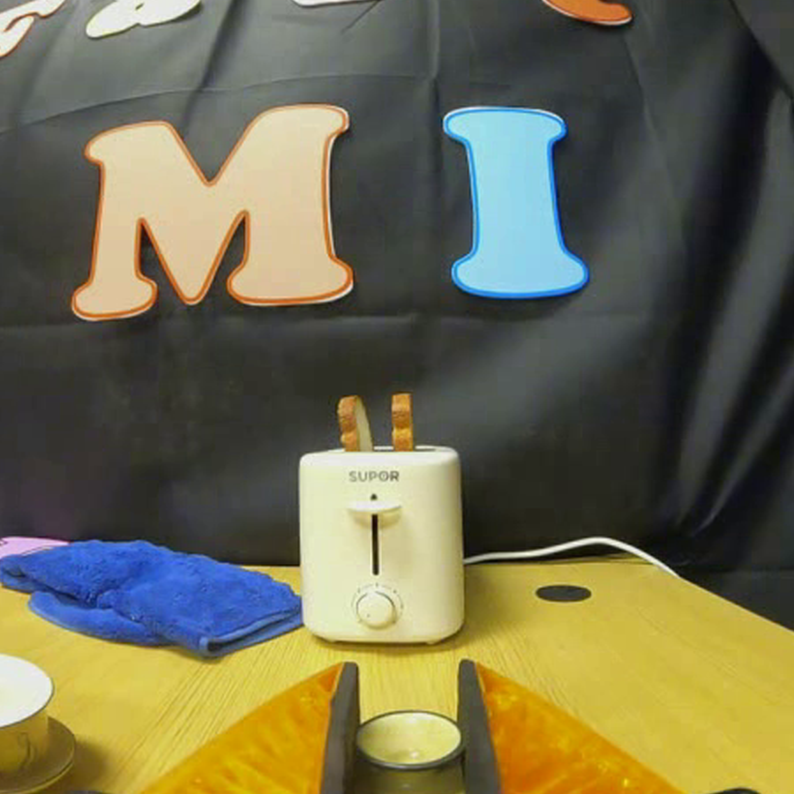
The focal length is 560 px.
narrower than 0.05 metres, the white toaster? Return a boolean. False
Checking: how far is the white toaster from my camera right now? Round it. 0.43 metres.
